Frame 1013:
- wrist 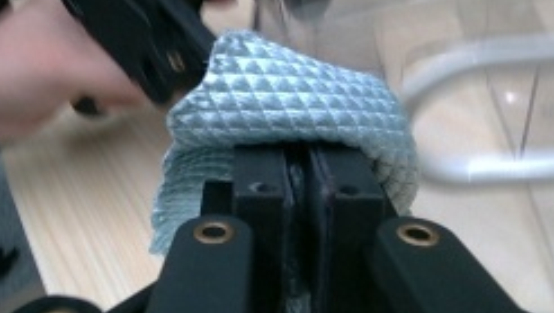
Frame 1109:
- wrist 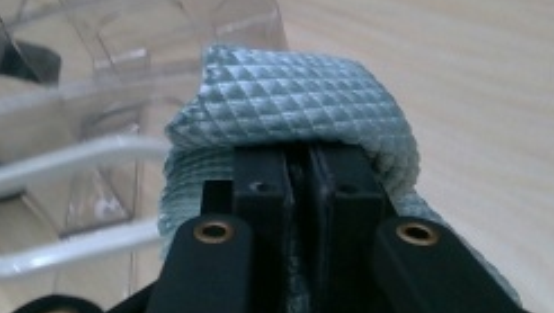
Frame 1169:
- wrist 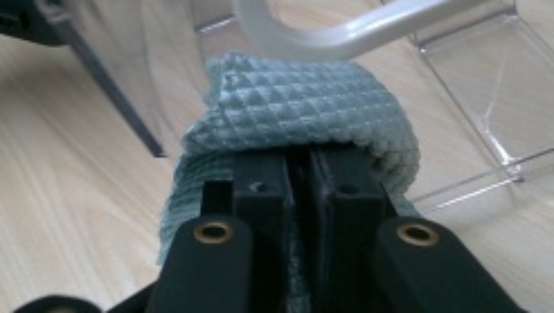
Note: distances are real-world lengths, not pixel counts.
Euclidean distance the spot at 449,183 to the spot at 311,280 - 5 inches
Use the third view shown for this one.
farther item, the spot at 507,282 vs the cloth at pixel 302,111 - the spot at 507,282
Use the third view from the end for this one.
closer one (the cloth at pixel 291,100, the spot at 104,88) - the cloth at pixel 291,100
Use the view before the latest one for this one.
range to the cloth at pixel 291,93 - 4 inches
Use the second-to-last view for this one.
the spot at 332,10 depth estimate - 14 inches
